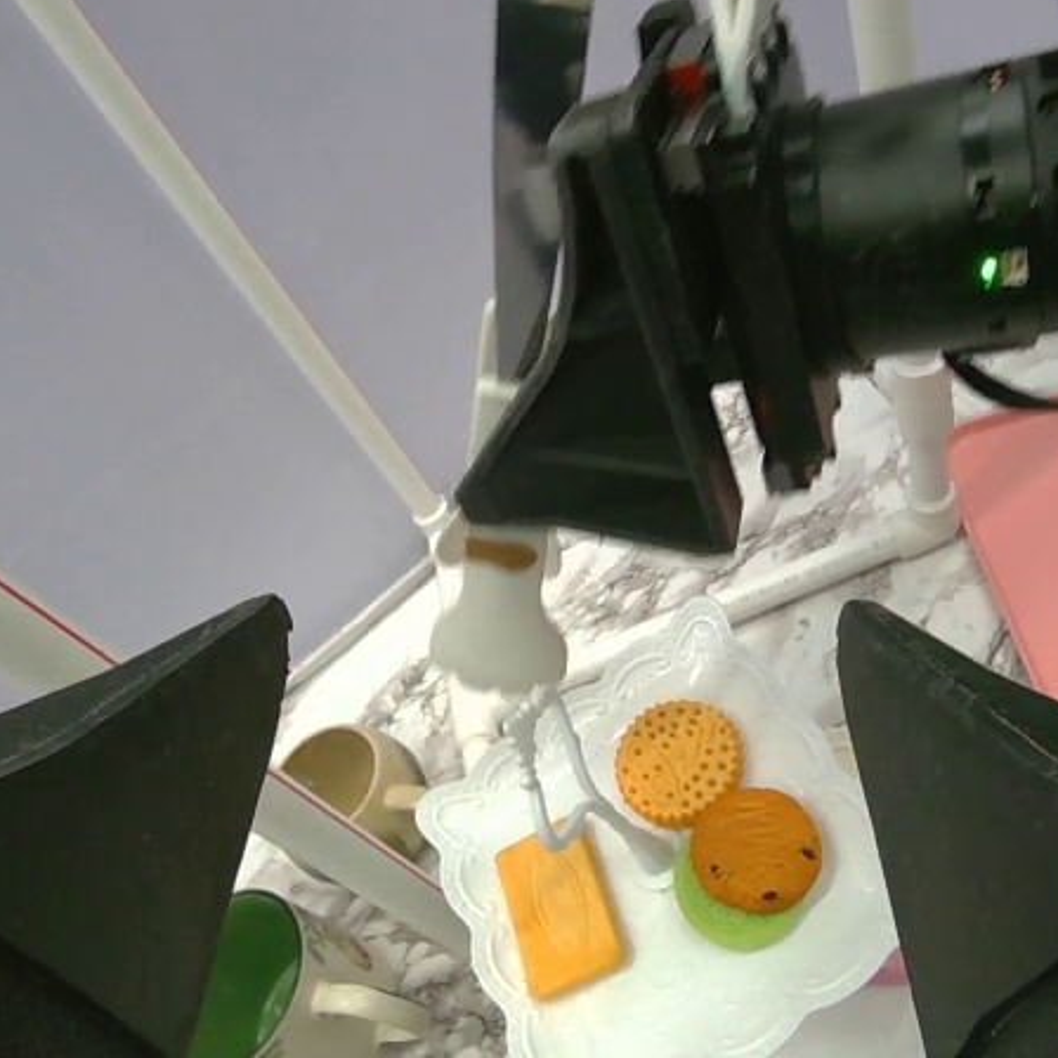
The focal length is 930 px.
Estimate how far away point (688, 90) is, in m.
0.175
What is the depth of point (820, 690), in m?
0.625
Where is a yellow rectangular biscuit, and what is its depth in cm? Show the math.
Position in the image: (560, 905)
Edge pixels: (512, 925), (610, 899)
Size in pixels = sqrt((610 - 512)**2 + (925 - 899)**2) = 101 px
Real size ~ 3.7 cm
Depth = focal length * real size / size in pixels = 930 * 3.7 / 101 = 34.1 cm
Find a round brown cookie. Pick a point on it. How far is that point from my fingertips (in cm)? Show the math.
Where the fingertips would meet: at (560, 620), depth ~ 14.9 cm
Round brown cookie: at (681, 749), depth ~ 34.3 cm
Ahead = object depth - fingertip depth = 34.3 - 14.9 = 19.4 cm
Right of the fingertips ~ 3.6 cm
Down from the fingertips ~ 7.3 cm
Total distance = sqrt(ahead**2 + right**2 + down**2) = sqrt(19.4**2 + 3.6**2 + 7.3**2) = 21.0 cm
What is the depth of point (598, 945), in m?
0.315
